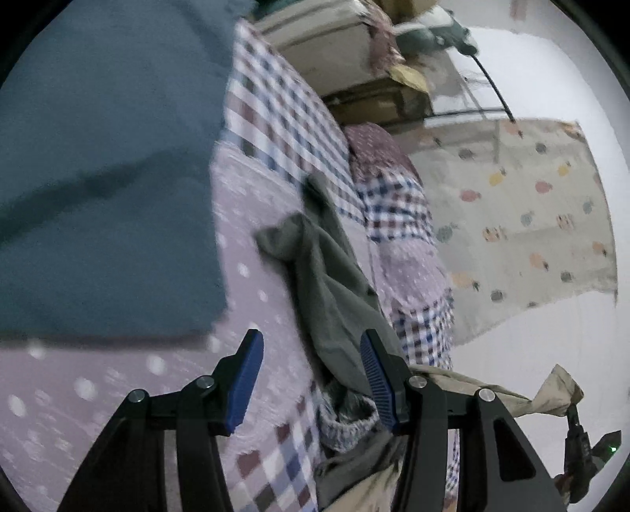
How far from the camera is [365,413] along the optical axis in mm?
259

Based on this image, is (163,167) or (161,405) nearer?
(161,405)

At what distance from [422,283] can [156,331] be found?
752 millimetres

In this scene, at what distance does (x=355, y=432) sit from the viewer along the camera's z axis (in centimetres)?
23.7

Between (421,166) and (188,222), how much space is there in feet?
4.389

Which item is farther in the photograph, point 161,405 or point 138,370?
point 138,370

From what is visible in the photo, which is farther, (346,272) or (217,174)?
(346,272)

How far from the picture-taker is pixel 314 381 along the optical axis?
0.259 metres

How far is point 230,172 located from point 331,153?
409 millimetres

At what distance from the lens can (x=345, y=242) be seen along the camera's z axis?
35.6 cm

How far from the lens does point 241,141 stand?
196mm

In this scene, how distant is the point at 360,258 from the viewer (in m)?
0.580

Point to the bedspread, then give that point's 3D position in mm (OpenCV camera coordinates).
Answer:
[252,244], at (-46, -22, 192)

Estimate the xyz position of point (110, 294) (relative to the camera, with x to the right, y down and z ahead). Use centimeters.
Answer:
(-8.2, 0.9, 7.4)

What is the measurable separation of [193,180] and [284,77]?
344 millimetres

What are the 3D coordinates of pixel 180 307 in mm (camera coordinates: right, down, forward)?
(-63, 17, 106)

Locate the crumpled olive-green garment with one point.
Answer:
(331,292)

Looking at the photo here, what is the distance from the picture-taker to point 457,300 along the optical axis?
3.652 feet

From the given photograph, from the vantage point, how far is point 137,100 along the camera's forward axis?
74 millimetres
